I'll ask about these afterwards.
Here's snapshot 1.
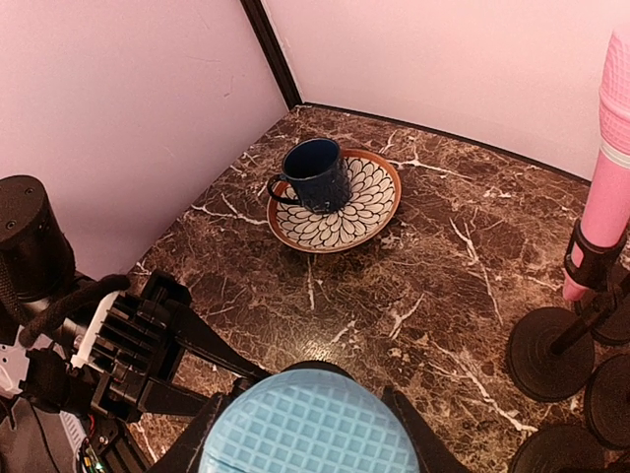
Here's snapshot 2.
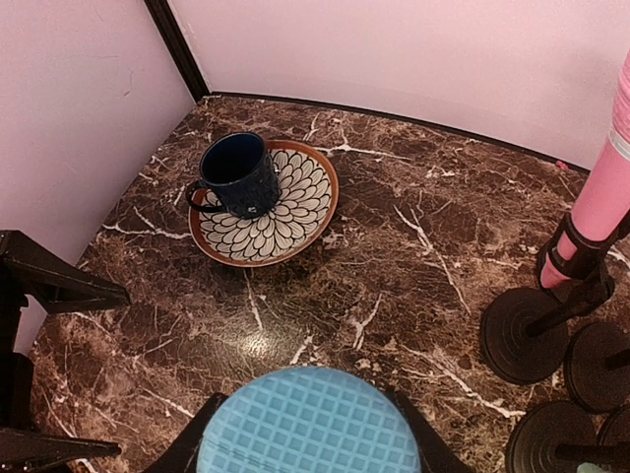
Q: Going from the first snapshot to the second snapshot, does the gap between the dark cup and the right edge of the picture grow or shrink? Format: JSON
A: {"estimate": "grow"}
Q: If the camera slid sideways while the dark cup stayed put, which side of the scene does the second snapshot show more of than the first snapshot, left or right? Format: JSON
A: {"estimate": "right"}
